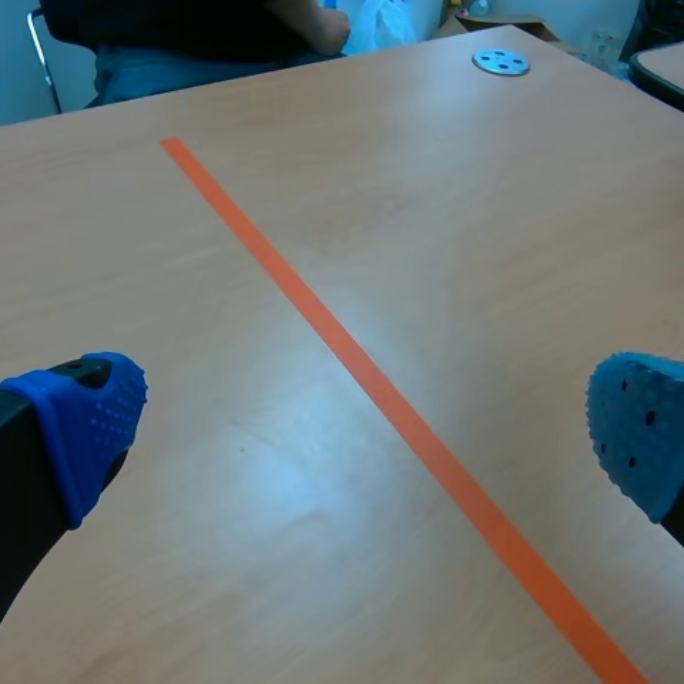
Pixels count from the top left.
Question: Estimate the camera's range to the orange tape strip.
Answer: The depth is 28.6 cm.

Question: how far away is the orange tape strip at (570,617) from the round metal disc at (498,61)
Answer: About 64.8 cm.

